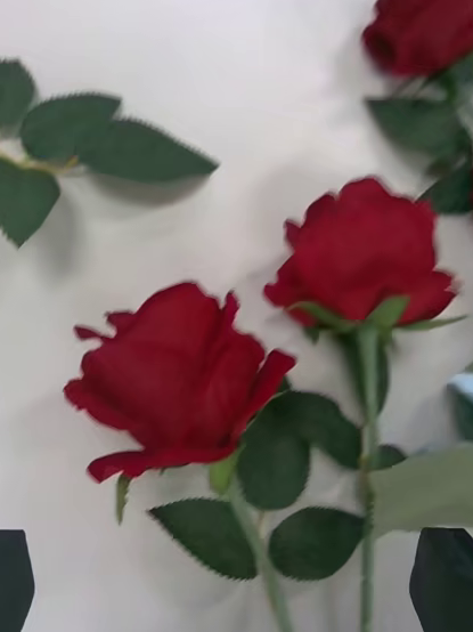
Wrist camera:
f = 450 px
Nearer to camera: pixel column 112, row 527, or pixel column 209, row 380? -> pixel column 209, row 380
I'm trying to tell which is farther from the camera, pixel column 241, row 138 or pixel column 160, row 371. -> pixel column 241, row 138
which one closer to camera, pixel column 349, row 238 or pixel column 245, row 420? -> pixel column 245, row 420
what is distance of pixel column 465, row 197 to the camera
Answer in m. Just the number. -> 0.301
